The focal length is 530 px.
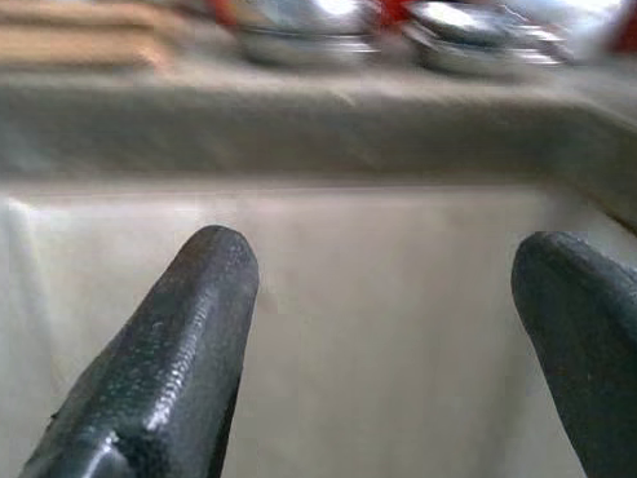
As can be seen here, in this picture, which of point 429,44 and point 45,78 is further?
point 429,44

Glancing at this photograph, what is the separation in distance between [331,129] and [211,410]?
0.425m

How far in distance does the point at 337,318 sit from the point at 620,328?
1.745 feet

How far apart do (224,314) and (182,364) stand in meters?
0.015

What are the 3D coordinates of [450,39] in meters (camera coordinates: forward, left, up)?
(0.532, -0.138, 0.209)

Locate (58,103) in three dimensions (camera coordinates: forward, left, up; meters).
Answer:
(0.415, 0.205, 0.107)

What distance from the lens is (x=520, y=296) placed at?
4.04 inches

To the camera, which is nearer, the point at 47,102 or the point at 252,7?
the point at 47,102

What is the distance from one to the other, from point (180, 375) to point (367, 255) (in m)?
0.501

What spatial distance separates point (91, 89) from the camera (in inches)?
16.41

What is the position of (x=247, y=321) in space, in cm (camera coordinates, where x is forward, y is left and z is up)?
(9.6, 1.3, -1.5)

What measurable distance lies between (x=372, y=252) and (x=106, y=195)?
0.266 m

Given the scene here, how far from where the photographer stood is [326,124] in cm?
47.3

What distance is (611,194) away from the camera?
1.385ft

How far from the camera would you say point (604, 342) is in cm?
7.2

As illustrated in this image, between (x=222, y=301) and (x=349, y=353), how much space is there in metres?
0.564

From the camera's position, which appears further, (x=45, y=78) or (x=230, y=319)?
(x=45, y=78)

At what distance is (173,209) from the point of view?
0.482 metres

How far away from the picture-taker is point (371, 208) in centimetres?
52.9

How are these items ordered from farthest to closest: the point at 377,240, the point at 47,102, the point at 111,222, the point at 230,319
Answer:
the point at 377,240 → the point at 111,222 → the point at 47,102 → the point at 230,319

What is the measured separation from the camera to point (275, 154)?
0.477m

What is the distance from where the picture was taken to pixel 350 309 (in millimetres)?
592

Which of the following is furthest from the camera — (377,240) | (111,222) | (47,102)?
(377,240)
